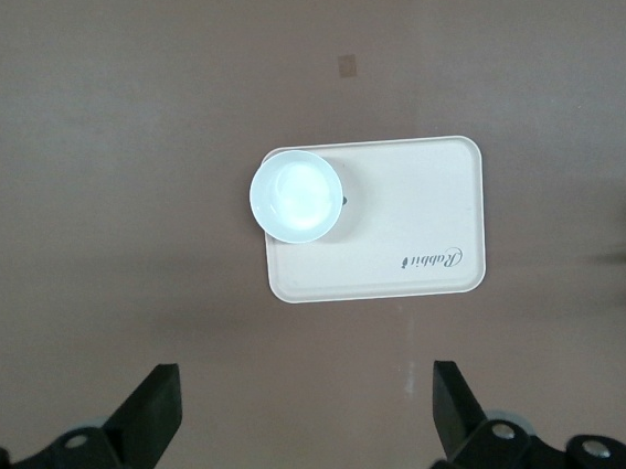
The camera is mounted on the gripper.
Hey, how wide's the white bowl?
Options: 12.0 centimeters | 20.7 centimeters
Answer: 12.0 centimeters
